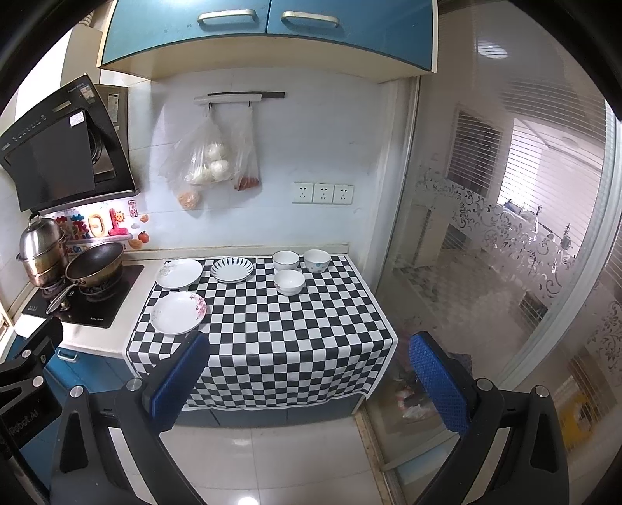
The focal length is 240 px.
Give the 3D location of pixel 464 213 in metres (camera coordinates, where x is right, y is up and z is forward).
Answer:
(0.500, 0.164, 0.633)

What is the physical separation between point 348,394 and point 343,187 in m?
0.93

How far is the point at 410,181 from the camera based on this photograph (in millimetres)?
908

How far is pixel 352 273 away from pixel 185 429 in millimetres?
1354

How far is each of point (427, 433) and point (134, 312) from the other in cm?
127.2

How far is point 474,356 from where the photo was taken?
569 millimetres

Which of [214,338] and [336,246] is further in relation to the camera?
[336,246]

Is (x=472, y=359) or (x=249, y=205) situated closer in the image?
(x=472, y=359)

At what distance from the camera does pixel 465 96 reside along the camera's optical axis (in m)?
0.51

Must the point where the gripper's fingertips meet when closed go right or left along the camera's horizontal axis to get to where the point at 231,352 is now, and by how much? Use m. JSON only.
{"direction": "left", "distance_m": 0.244}

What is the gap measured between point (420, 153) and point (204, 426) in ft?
5.96

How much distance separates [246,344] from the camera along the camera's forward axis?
2.337 feet

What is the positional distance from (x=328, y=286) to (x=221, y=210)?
0.58 metres

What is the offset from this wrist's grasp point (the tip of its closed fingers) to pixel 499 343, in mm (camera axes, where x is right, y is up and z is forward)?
(539, -187, 354)

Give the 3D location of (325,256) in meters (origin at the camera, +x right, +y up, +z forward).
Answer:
(0.078, 0.040, 1.151)

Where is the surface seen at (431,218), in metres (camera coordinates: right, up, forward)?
(0.462, 0.174, 0.800)

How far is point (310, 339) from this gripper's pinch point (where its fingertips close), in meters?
0.67

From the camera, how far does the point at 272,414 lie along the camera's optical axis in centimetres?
102.2

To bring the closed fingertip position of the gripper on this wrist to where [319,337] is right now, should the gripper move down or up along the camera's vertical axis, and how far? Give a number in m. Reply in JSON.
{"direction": "down", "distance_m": 0.210}

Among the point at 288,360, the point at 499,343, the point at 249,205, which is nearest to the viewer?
the point at 499,343

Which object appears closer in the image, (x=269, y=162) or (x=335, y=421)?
(x=269, y=162)

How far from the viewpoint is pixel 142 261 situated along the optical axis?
3.394 feet

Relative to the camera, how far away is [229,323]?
0.78 metres

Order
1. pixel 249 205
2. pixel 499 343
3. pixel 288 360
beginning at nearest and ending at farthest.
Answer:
pixel 499 343
pixel 288 360
pixel 249 205

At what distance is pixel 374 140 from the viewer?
0.91 metres

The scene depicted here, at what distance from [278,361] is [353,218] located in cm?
74.6

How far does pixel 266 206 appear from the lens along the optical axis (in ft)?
3.33
